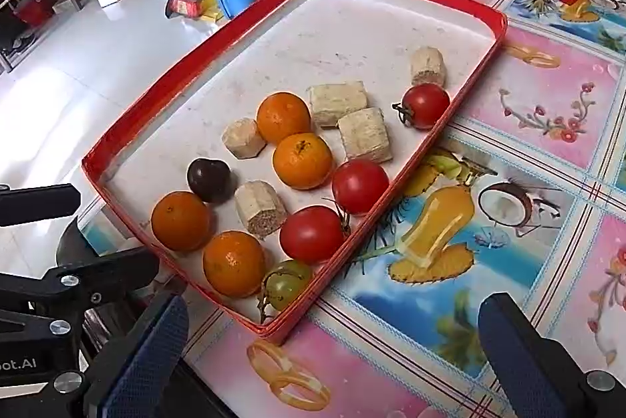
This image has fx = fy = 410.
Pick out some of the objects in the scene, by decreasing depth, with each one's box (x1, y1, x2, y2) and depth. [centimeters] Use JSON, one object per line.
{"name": "beige cut food piece", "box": [410, 46, 446, 87], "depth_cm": 27.3}
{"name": "beige cut food piece", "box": [222, 118, 266, 159], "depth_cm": 26.3}
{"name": "beige cut food piece", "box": [308, 81, 368, 128], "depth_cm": 26.2}
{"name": "red tomato", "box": [393, 84, 450, 130], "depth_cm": 25.2}
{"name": "beige cut food piece", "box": [338, 108, 392, 162], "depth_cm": 23.7}
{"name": "red tomato", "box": [331, 159, 389, 215], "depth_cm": 22.5}
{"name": "beige cut food piece", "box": [234, 181, 287, 238], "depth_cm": 22.4}
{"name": "red tomato", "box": [279, 205, 348, 264], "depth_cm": 21.1}
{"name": "green tomato", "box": [261, 259, 313, 314], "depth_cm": 19.6}

